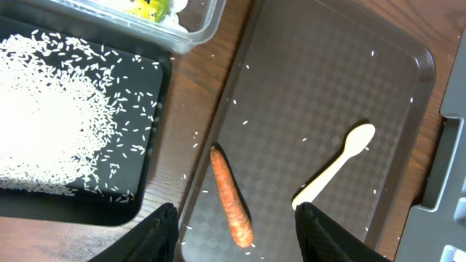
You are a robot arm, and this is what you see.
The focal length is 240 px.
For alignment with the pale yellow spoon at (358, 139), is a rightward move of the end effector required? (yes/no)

yes

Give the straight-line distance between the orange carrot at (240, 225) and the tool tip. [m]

0.203 m

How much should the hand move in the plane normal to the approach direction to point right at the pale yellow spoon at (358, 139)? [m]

right by 0.179 m and down by 0.088 m

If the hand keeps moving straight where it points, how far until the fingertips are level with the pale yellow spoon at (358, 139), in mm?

230 mm

